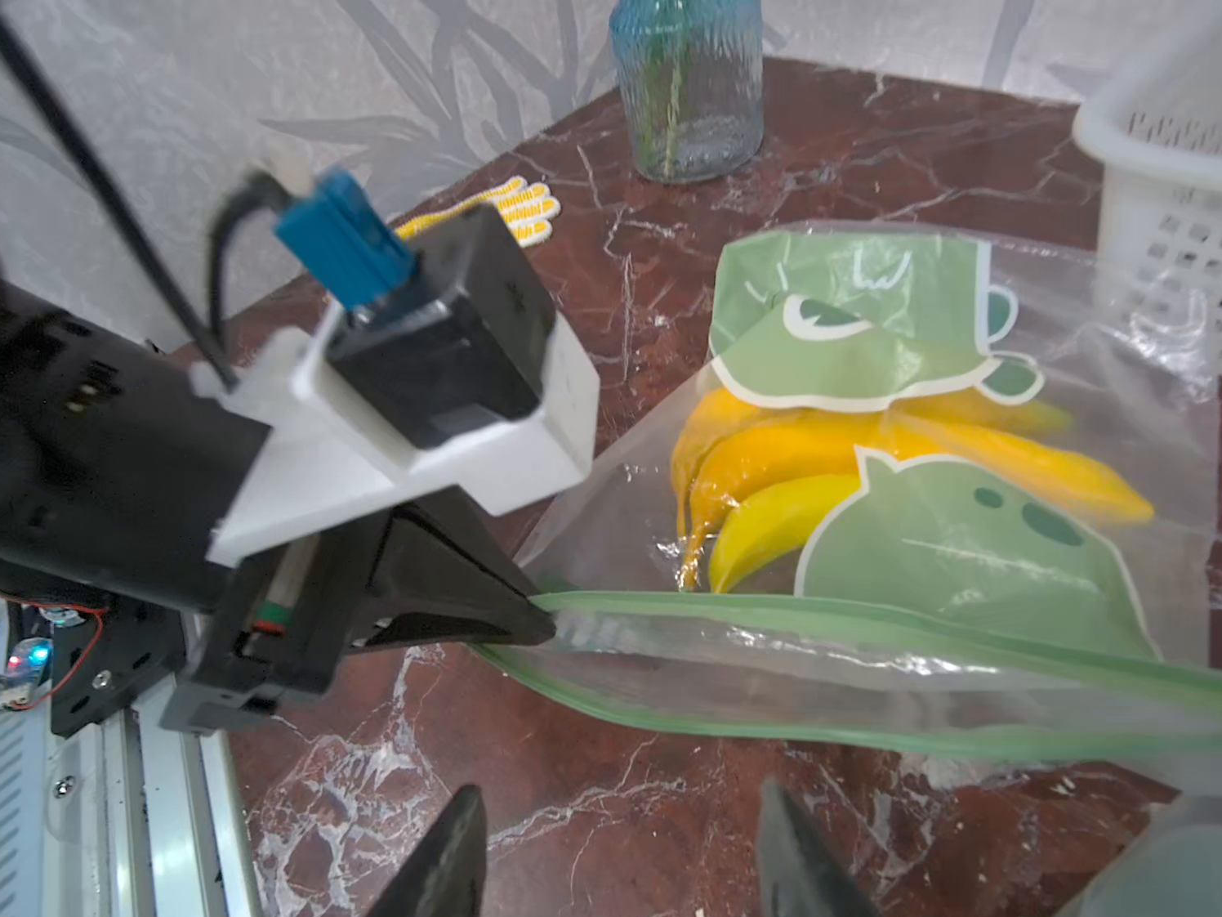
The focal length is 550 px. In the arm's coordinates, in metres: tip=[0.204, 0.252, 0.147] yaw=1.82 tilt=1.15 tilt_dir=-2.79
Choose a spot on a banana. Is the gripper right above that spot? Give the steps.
Banana: at (779, 516)
Spot straight below the gripper: (710, 894)
Gap right in the image ≈ 0.046 m
Gap up in the image ≈ 0.118 m
Image right, in the arm's axes = (cos(yaw), sin(yaw)) = (cos(1.82), sin(1.82)) = (-0.247, 0.969)
Image up, in the arm's axes = (-sin(yaw), cos(yaw)) = (-0.969, -0.247)
Move = gap right × image right + gap up × image up = 0.046 × (-0.247, 0.969) + 0.118 × (-0.969, -0.247) = (-0.126, 0.015) m
Target = tip + move = (0.204, 0.252) + (-0.126, 0.015) = (0.078, 0.267) m
Distance to move = √((-0.126)² + 0.015²) = 0.127 m
Lined up (within 0.02 m)? 0.127 ≥ 0.02, so no
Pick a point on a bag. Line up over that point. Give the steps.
Bag: at (899, 451)
Spot straight below the gripper: (710, 894)
Gap right in the image ≈ 0.093 m
Gap up in the image ≈ 0.128 m
Image right, in the arm's axes = (cos(yaw), sin(yaw)) = (cos(1.82), sin(1.82)) = (-0.247, 0.969)
Image up, in the arm's axes = (-sin(yaw), cos(yaw)) = (-0.969, -0.247)
Move = gap right × image right + gap up × image up = 0.093 × (-0.247, 0.969) + 0.128 × (-0.969, -0.247) = (-0.147, 0.059) m
Target = tip + move = (0.204, 0.252) + (-0.147, 0.059) = (0.057, 0.311) m
Distance to move = √((-0.147)² + 0.059²) = 0.158 m
Lined up to begin with (within 0.02 m)? 0.158 ≥ 0.02, so no
